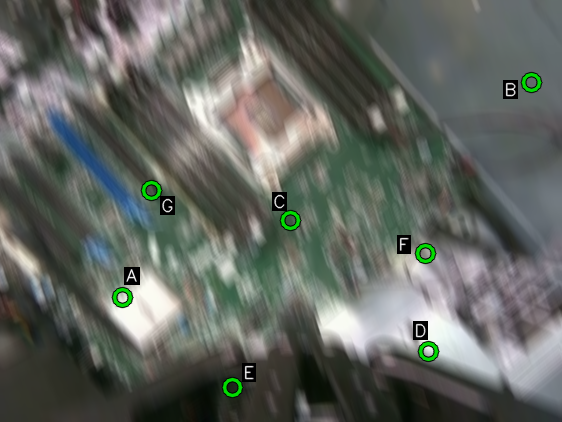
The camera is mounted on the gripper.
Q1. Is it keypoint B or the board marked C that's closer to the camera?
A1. It looks like keypoint B is nearer.

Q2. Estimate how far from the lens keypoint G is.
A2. Somewhere near 249 mm.

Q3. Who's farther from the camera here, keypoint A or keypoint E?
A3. Keypoint A sits farther back.

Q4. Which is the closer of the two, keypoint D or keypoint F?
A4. Keypoint D, I think.

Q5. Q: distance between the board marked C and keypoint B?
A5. The distance is about 163 mm.

